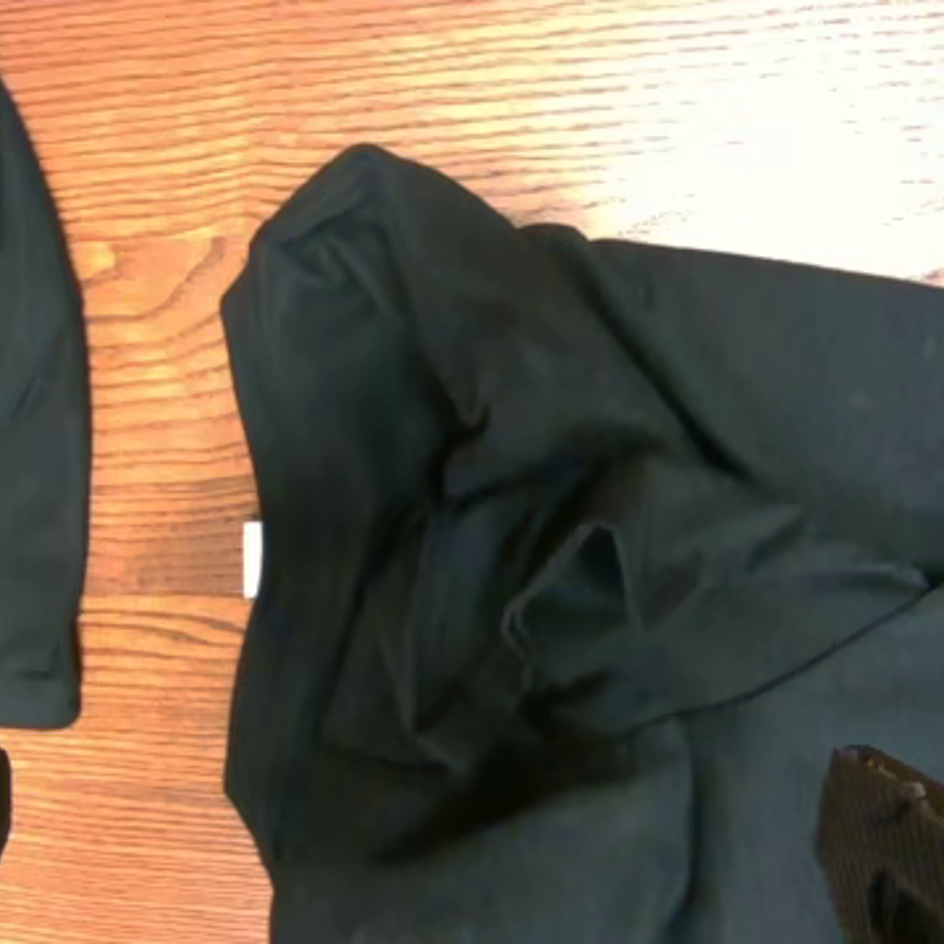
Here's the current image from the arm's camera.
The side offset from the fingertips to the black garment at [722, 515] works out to 8.8 centimetres to the right.
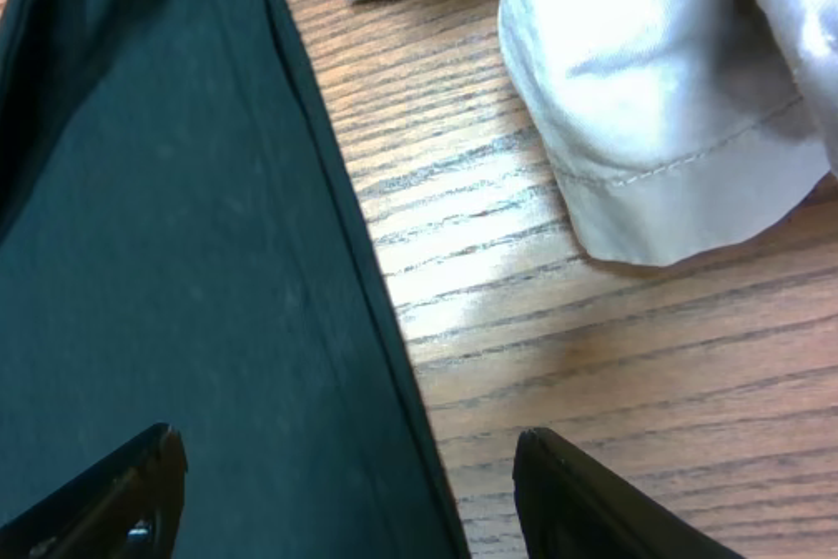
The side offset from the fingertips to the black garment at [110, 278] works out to 8.5 centimetres to the left.
